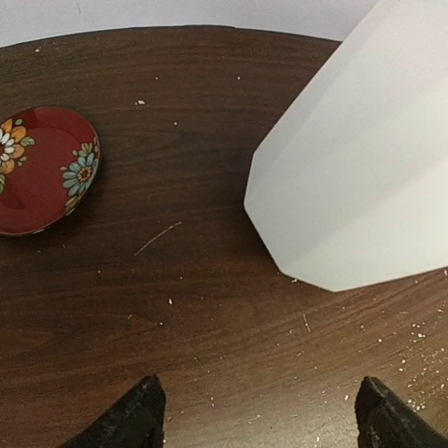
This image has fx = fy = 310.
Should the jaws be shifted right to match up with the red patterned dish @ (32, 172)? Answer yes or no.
No

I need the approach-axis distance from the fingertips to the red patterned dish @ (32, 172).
Approximately 20.3 cm

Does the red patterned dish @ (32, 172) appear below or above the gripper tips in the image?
Above

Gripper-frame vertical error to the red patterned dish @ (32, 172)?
Up: 3.5 cm

